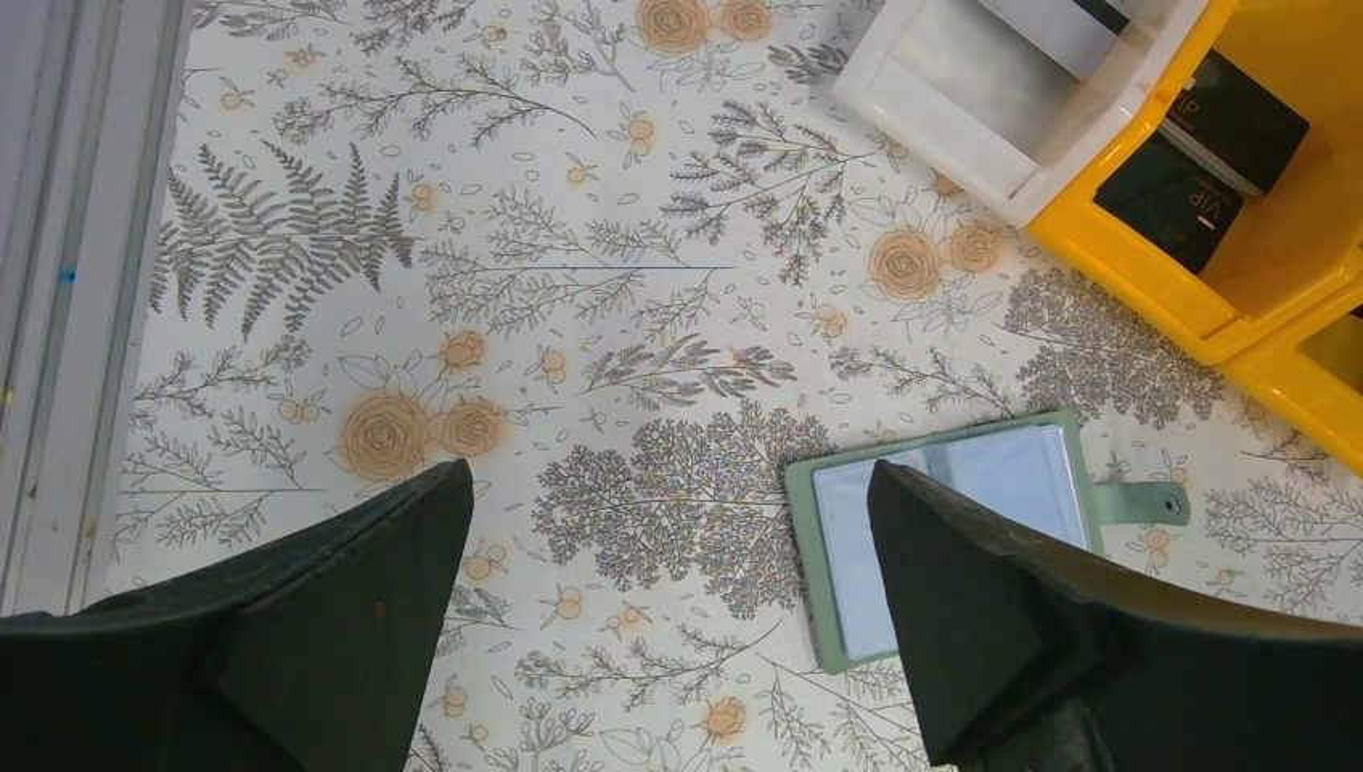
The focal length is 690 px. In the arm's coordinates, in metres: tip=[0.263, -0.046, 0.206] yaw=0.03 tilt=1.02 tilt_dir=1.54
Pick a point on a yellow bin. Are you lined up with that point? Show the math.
Yellow bin: at (1280, 277)
Where the gripper would land if lowered straight down: (640, 488)
Error right in the picture ≈ 0.305 m
Error up in the picture ≈ 0.103 m
Picture right, in the arm's axes = (cos(yaw), sin(yaw)) = (cos(0.03), sin(0.03)) = (1.000, 0.030)
Picture up, in the arm's axes = (-sin(yaw), cos(yaw)) = (-0.030, 1.000)
Move = error right · picture right + error up · picture up = 0.305 · (1.000, 0.030) + 0.103 · (-0.030, 1.000) = (0.302, 0.112) m
Goal = tip + move = (0.263, -0.046) + (0.302, 0.112) = (0.565, 0.066) m
Distance to move = √(0.302² + 0.112²) = 0.322 m
Lined up (within 0.02 m)? 0.322 ≥ 0.02, so no
